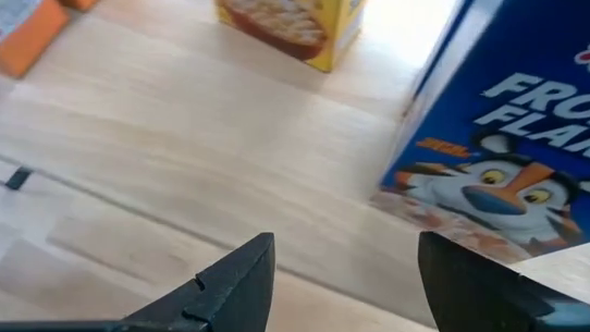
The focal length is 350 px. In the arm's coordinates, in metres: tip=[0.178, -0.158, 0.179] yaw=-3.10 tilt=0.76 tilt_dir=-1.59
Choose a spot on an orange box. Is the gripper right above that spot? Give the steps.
Orange box: pixel (14, 17)
Spot straight below the gripper: (336, 270)
Gap right in the picture ~ -0.147 m
Gap up in the picture ~ 0.106 m
Picture right, in the arm's axes = (cos(yaw), sin(yaw)) = (cos(-3.10), sin(-3.10)) = (-0.999, -0.042)
Picture up, in the arm's axes = (-sin(yaw), cos(yaw)) = (0.042, -0.999)
Move = gap right * picture right + gap up * picture up = -0.147 * (-0.999, -0.042) + 0.106 * (0.042, -0.999) = (0.151, -0.100) m
New position = tip + move = (0.178, -0.158) + (0.151, -0.100) = (0.329, -0.258) m
Distance to move = sqrt(0.151**2 + (-0.100)**2) = 0.181 m
Lined up (within 0.02 m)? 0.181 >= 0.02, so no
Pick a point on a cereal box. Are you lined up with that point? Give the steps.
Cereal box: pixel (523, 173)
Spot straight below the gripper: (336, 270)
Gap right in the picture ~ 0.049 m
Gap up in the picture ~ 0.018 m
Picture right, in the arm's axes = (cos(yaw), sin(yaw)) = (cos(-3.10), sin(-3.10)) = (-0.999, -0.042)
Picture up, in the arm's axes = (-sin(yaw), cos(yaw)) = (0.042, -0.999)
Move = gap right * picture right + gap up * picture up = 0.049 * (-0.999, -0.042) + 0.018 * (0.042, -0.999) = (-0.048, -0.020) m
New position = tip + move = (0.178, -0.158) + (-0.048, -0.020) = (0.130, -0.178) m
Distance to move = sqrt((-0.048)**2 + (-0.020)**2) = 0.052 m
Lined up (within 0.02 m)? 0.052 >= 0.02, so no
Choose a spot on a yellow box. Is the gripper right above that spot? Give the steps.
Yellow box: pixel (305, 21)
Spot straight below the gripper: (336, 270)
Gap right in the picture ~ -0.015 m
Gap up in the picture ~ 0.111 m
Picture right, in the arm's axes = (cos(yaw), sin(yaw)) = (cos(-3.10), sin(-3.10)) = (-0.999, -0.042)
Picture up, in the arm's axes = (-sin(yaw), cos(yaw)) = (0.042, -0.999)
Move = gap right * picture right + gap up * picture up = -0.015 * (-0.999, -0.042) + 0.111 * (0.042, -0.999) = (0.020, -0.110) m
New position = tip + move = (0.178, -0.158) + (0.020, -0.110) = (0.198, -0.268) m
Distance to move = sqrt(0.020**2 + (-0.110)**2) = 0.112 m
Lined up (within 0.02 m)? 0.112 >= 0.02, so no
